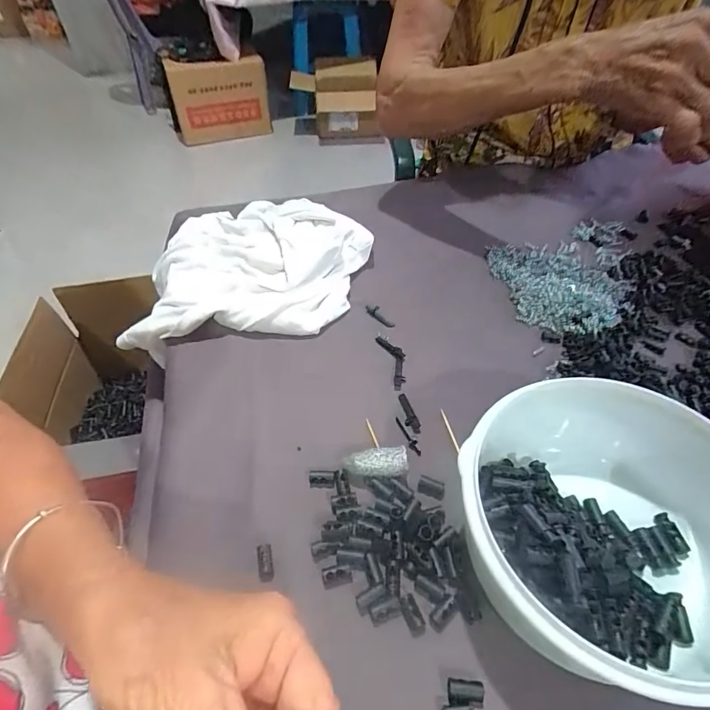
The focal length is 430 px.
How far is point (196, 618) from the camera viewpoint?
0.575ft

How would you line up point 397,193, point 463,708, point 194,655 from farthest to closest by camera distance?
point 397,193
point 463,708
point 194,655

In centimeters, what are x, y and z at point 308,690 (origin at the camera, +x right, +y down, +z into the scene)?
(-1.9, 13.5, 17.4)

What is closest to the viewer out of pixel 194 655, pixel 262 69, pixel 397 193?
pixel 194 655

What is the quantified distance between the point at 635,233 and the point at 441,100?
0.891ft

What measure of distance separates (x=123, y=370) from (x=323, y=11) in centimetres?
170.3

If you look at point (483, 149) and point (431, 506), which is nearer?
point (431, 506)

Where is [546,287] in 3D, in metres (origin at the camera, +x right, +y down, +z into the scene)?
(0.187, -0.066, 0.423)

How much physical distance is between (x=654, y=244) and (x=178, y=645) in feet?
1.84

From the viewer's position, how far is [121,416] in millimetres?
801

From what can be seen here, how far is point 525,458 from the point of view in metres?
0.32

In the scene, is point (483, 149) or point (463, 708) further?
point (483, 149)

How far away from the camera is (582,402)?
0.29 meters

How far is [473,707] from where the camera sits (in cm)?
22.6

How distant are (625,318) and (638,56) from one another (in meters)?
0.21

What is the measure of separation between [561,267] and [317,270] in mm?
252

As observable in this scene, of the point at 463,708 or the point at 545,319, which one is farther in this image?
the point at 545,319

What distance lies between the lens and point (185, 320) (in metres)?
0.41

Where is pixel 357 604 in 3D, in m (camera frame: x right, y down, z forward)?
(0.001, 0.150, 0.260)

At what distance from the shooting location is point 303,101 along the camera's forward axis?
1.86 metres

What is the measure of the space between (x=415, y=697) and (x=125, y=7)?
2498 millimetres

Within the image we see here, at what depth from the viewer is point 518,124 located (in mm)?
575

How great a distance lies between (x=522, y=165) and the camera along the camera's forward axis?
1.978ft
